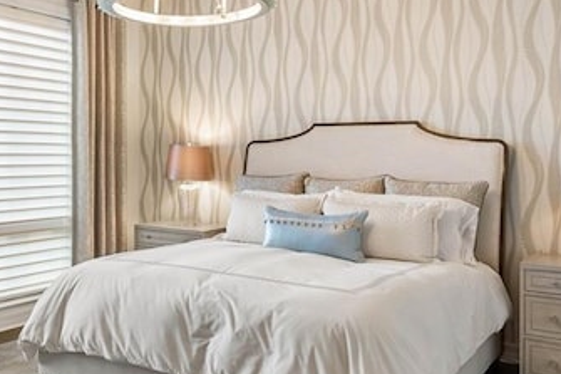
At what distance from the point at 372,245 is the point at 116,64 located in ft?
9.18

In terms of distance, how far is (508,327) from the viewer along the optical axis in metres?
4.10

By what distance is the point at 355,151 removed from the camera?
4.52 m

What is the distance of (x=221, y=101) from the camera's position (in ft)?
16.9

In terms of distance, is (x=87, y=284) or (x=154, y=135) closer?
(x=87, y=284)

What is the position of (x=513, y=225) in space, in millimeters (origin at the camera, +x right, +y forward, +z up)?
(1424, 4112, -233)

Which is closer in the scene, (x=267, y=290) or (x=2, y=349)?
(x=267, y=290)

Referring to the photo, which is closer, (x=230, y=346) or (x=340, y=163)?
(x=230, y=346)

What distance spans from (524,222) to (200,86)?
267cm

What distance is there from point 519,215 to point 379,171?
905mm

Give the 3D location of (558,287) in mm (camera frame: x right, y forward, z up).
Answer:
(1438, 3514, -520)

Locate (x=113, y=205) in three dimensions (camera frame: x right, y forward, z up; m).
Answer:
(-1.39, 5.10, -0.15)

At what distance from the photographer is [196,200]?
5308 millimetres

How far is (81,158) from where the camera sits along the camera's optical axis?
16.1 feet

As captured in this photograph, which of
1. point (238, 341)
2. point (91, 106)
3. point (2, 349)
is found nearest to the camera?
point (238, 341)

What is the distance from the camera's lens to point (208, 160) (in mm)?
4977

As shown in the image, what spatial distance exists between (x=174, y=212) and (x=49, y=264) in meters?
1.13

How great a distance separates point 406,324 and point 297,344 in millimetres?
448

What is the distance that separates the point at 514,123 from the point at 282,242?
1.67m

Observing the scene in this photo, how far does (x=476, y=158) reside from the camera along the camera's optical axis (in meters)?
4.13

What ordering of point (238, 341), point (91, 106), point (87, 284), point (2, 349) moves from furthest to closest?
point (91, 106), point (2, 349), point (87, 284), point (238, 341)

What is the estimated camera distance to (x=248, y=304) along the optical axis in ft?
8.48

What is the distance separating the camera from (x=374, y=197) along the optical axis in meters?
3.88
